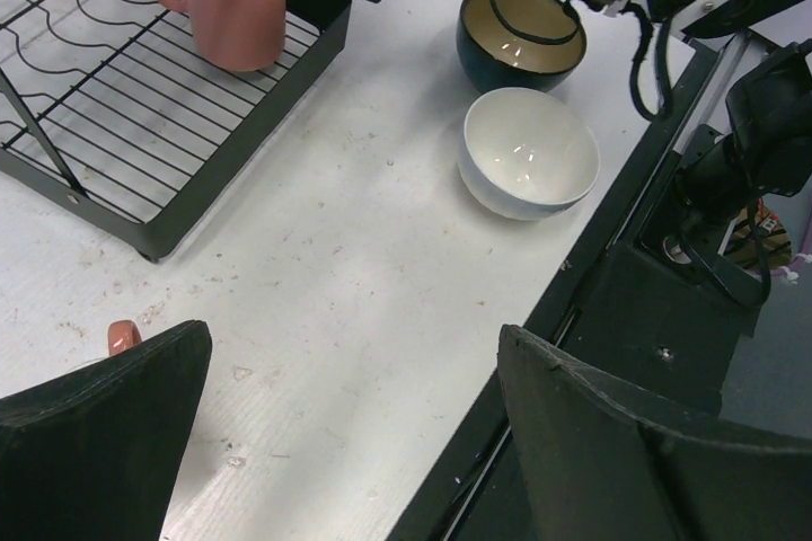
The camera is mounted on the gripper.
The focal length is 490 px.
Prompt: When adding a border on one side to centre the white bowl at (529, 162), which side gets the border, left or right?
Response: right

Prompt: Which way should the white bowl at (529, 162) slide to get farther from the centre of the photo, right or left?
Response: right

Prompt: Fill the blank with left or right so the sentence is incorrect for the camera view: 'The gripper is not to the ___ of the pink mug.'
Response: right

